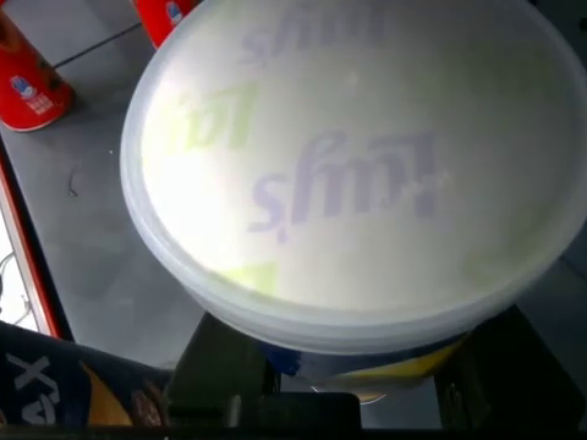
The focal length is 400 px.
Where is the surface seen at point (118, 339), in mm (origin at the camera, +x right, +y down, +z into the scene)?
(-113, 77, 266)

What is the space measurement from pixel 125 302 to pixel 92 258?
0.048 m

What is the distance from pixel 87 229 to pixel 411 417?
261 mm

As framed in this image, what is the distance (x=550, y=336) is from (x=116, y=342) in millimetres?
264

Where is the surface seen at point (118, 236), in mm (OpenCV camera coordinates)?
(-130, 13, 306)

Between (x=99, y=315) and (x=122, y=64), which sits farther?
(x=122, y=64)

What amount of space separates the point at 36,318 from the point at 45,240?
0.060m

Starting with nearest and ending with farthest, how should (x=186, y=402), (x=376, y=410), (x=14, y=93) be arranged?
(x=186, y=402)
(x=376, y=410)
(x=14, y=93)

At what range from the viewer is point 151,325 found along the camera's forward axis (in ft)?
0.877

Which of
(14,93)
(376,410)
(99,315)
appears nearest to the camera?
(376,410)

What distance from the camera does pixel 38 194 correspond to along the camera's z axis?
341 mm

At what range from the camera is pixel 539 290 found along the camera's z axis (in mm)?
234

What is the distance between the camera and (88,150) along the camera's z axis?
0.356m

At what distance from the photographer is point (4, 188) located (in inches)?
14.00

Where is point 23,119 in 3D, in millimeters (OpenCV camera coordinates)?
(-237, -89, 369)

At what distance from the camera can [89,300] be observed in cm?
28.4

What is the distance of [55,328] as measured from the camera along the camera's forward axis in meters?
0.283

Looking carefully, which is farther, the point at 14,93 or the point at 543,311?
the point at 14,93

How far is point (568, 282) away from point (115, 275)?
11.61 inches

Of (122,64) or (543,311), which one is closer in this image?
(543,311)

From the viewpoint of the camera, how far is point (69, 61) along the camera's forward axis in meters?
0.429

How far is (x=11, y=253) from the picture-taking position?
32.3 centimetres

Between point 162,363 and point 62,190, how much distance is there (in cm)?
17.7
